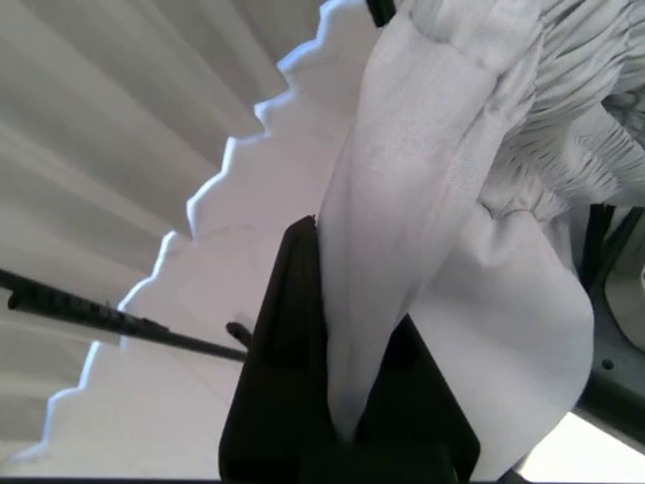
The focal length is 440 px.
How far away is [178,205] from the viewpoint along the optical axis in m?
1.36

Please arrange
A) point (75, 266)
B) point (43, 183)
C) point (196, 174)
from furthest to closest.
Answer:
point (196, 174) > point (75, 266) > point (43, 183)

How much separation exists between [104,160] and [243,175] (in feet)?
1.41

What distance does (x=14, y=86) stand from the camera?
882mm

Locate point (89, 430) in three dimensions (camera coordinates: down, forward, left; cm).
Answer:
(57.0, 124.0, 70.2)

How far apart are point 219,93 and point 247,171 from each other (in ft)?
0.84

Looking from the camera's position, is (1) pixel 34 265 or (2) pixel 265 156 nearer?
(1) pixel 34 265

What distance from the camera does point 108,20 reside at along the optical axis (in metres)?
0.96

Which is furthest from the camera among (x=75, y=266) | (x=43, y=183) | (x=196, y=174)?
(x=196, y=174)

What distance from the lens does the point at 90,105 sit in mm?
1024

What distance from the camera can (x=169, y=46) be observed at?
108.4cm

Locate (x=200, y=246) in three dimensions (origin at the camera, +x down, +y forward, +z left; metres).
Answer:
(0.015, 1.349, 0.386)

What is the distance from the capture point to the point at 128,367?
4.190 feet

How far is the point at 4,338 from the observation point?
3.581 feet

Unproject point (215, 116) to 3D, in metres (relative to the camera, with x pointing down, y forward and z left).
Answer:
(-0.388, 1.319, 0.331)

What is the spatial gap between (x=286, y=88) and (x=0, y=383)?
124.6 cm

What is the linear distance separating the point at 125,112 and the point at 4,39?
305 mm

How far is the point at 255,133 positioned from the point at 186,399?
84.9cm

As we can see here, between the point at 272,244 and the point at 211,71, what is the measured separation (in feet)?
1.67

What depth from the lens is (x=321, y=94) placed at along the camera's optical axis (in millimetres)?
1403

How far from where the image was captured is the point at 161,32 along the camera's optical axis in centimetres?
105.2

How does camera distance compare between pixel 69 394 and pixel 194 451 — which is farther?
pixel 69 394

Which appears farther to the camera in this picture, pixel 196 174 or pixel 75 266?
pixel 196 174
